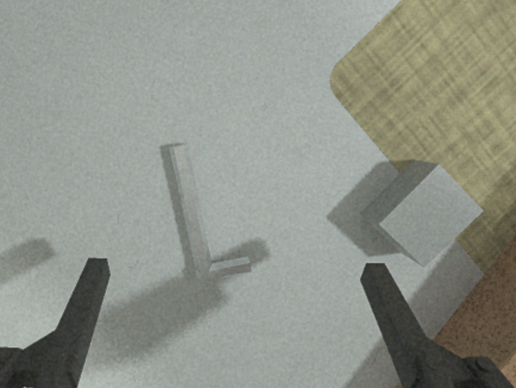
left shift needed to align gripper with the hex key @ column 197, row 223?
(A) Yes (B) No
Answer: A
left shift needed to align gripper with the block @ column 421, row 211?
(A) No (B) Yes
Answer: A
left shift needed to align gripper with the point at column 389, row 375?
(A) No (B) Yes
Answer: A
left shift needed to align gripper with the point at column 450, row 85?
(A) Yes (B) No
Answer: B
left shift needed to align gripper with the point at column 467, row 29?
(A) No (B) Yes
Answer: A
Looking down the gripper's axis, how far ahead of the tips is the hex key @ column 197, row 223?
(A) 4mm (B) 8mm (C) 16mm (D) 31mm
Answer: D
